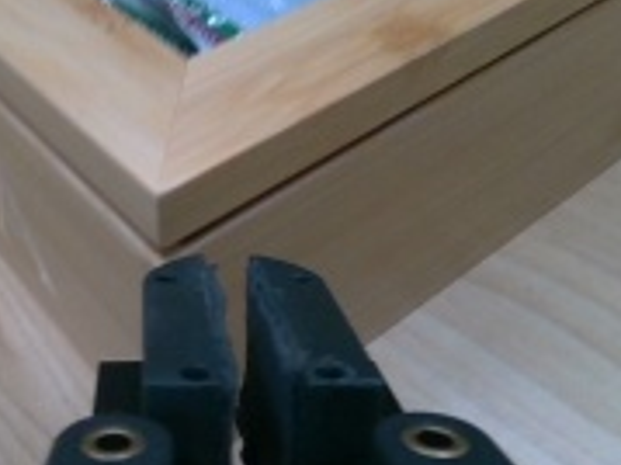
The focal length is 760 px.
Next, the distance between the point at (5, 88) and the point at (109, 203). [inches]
1.3in.
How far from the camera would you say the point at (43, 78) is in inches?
4.7in.
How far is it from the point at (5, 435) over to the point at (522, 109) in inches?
5.5in.
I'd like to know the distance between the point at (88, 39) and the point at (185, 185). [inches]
1.6in.
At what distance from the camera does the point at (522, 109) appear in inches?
6.9in.
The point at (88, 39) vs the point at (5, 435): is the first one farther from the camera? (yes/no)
No.
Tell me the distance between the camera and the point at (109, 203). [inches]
4.6in.
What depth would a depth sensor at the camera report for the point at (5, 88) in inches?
5.1in.
